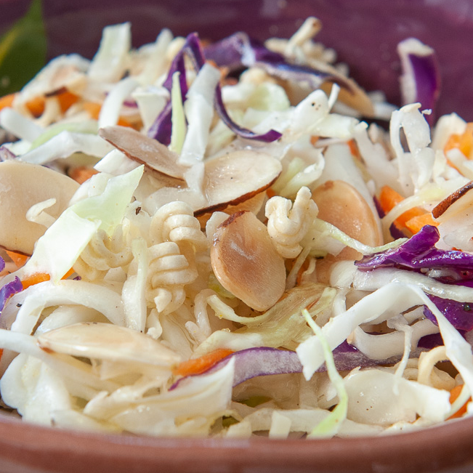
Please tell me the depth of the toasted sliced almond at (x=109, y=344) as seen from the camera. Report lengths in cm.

23.7 centimetres

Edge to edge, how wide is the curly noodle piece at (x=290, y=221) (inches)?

0.3 inches

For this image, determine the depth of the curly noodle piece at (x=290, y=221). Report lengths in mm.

258 millimetres

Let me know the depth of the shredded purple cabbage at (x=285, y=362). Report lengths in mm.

245 millimetres

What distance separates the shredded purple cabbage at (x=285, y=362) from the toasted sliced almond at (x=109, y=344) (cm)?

2.9 centimetres

